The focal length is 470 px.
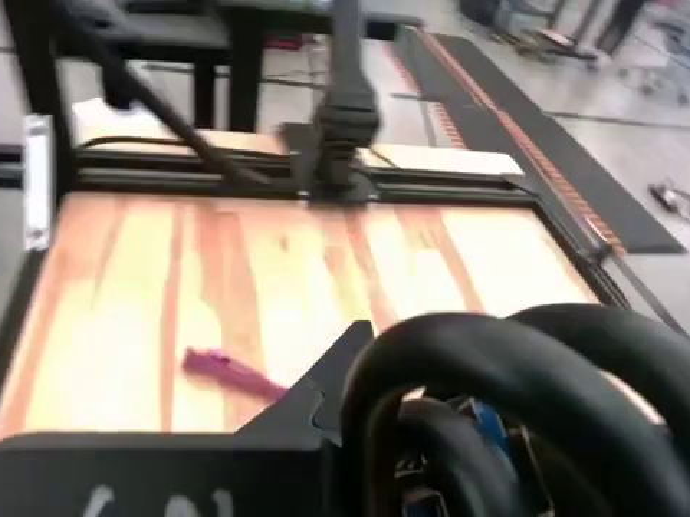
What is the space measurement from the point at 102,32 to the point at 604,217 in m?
2.561

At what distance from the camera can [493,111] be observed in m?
3.336

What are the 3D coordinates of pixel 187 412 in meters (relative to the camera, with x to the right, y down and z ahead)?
(-0.147, 0.144, 0.435)

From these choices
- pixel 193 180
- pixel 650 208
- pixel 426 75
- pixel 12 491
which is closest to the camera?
pixel 12 491

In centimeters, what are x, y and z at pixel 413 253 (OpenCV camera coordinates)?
(9.8, -0.7, 66.8)

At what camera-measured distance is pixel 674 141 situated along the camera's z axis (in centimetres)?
361.4

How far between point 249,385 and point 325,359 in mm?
404

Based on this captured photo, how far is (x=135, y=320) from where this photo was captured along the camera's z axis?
49.7 cm

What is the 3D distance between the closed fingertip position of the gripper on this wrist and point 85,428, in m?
0.404

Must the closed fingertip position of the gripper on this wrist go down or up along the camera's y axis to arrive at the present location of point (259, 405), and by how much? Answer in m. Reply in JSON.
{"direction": "down", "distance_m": 0.125}

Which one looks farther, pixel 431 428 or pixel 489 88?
pixel 489 88

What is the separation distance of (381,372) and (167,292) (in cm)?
51.7

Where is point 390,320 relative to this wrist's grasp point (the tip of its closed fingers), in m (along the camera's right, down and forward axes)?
(0.043, 0.057, 0.457)

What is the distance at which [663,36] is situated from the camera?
180.93 inches

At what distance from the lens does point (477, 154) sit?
0.914 metres

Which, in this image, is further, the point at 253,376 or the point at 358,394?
the point at 253,376

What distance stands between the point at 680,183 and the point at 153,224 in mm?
3572

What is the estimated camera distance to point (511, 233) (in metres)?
0.753

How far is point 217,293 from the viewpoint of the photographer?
547 millimetres

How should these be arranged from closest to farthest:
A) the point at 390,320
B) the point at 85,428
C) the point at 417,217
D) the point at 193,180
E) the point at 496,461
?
1. the point at 496,461
2. the point at 85,428
3. the point at 390,320
4. the point at 193,180
5. the point at 417,217

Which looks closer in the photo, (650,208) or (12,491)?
(12,491)

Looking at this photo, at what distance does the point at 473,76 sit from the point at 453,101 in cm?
61.7

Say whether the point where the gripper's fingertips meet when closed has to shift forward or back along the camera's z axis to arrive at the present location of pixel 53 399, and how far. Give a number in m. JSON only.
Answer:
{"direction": "forward", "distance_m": 0.311}

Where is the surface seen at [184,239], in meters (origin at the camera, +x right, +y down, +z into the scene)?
(-0.206, -0.025, 0.601)

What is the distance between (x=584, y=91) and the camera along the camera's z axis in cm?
405.3

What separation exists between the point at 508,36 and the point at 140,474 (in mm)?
5442

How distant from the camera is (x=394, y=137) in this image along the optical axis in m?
2.771
